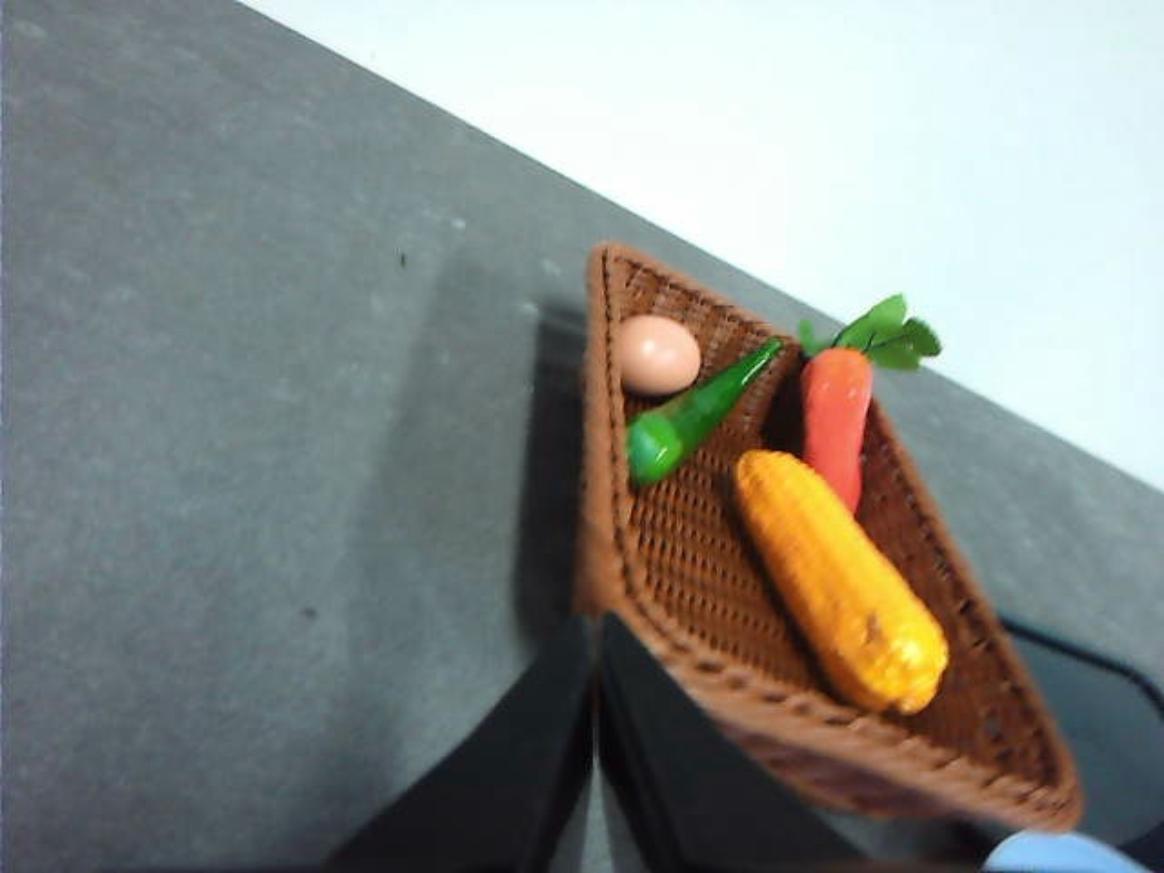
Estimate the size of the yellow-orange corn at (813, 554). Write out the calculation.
True span ≈ 13.6 cm
Opposite edges: (742, 457), (923, 706)
Span in the image = √((923 − 742)² + (706 − 457)²) = 308 px
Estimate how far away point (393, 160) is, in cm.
55.7
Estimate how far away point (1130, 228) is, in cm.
79.9
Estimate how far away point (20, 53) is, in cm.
41.4
